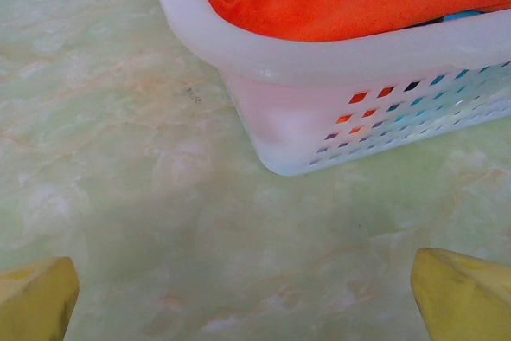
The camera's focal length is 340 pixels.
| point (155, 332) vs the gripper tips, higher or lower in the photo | lower |
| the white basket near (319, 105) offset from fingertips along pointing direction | 39 mm |
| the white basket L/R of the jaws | right |
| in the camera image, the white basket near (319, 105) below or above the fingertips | above |
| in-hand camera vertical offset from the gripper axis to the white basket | 34 mm up |
